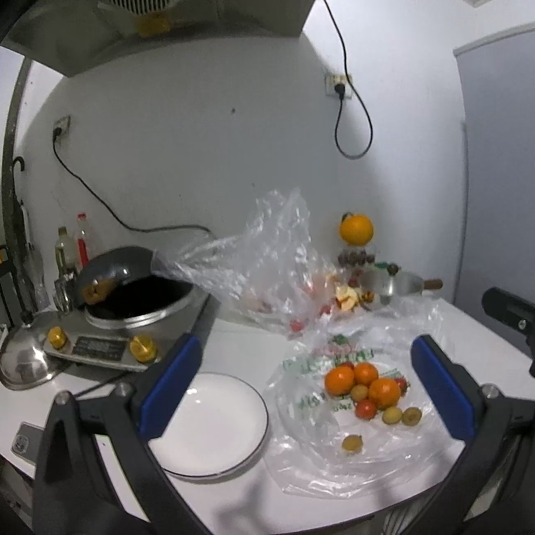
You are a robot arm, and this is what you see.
Hey, quick one: is the yellow fruit @ x=357, y=231 or the orange @ x=384, y=391 the smaller object in real life? Return JSON.
Answer:
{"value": "orange"}
Imagine the robot picked up the orange @ x=384, y=391 and placed it at the yellow fruit @ x=357, y=231. Would it have moved the object closer to the camera or farther from the camera? Return JSON.
Answer:
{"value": "farther"}
quick one: does the yellow fruit @ x=357, y=231 move right or left to get to the white plate @ x=215, y=431? Return JSON.
Answer:
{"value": "left"}
hey, quick one: if someone slid the yellow fruit @ x=357, y=231 over to the white plate @ x=215, y=431, would it be getting closer to the camera or farther from it? Return JSON.
Answer:
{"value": "closer"}
If the robot picked up the orange @ x=384, y=391, which horizontal direction would it need to carry it to reach the white plate @ x=215, y=431? Return JSON.
Answer:
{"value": "left"}
To get the white plate @ x=215, y=431 to the yellow fruit @ x=357, y=231, which way does it have to go in the frame: down or up? Return JSON.
Answer:
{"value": "up"}
If someone slid the orange @ x=384, y=391 over to the yellow fruit @ x=357, y=231, would it travel up or down in the frame? Return JSON.
Answer:
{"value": "up"}
